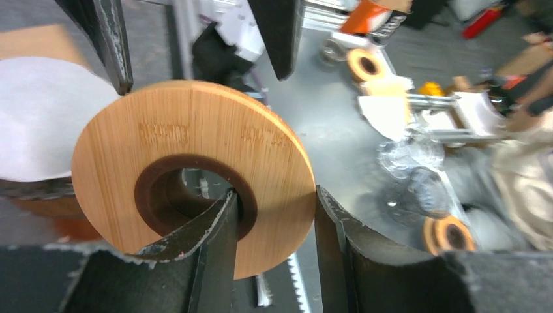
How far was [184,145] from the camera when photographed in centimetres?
11.8

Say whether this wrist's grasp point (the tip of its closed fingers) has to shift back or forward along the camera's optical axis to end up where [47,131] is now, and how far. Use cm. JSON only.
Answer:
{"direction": "forward", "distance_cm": 4.7}

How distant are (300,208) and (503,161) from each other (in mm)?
979

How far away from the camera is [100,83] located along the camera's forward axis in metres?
0.229

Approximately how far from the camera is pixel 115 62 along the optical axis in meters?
0.113

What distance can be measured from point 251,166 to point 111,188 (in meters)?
0.064

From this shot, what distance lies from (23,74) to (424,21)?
11.779ft

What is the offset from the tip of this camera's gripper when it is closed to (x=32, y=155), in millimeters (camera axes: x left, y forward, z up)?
(162, 34, 20)

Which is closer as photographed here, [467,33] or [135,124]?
[135,124]

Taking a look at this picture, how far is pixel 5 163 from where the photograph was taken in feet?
0.578

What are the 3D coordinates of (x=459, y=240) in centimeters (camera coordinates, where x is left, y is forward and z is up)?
(-36.5, 57.1, -17.0)

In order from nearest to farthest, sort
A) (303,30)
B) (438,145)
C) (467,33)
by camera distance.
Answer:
(438,145) → (303,30) → (467,33)

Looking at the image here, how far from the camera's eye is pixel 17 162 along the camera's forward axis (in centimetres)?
17.9

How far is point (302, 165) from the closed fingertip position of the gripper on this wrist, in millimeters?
29

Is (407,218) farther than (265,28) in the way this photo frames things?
Yes

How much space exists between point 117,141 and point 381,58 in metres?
0.832

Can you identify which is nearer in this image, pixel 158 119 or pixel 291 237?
pixel 158 119

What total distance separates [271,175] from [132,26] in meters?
0.556

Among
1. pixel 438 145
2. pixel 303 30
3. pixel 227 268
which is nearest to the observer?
pixel 227 268

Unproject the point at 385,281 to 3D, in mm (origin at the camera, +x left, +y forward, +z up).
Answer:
(-18, 49, -22)

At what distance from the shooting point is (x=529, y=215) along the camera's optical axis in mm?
779

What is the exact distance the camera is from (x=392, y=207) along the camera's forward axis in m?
0.584

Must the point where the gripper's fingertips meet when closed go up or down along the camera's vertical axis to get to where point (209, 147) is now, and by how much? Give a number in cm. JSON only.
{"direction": "up", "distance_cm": 2.3}

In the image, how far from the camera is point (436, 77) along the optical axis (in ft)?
8.701

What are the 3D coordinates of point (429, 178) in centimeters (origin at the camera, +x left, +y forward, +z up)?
(-29.8, 56.3, -4.2)

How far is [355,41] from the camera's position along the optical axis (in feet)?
2.513

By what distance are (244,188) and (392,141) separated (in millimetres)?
617
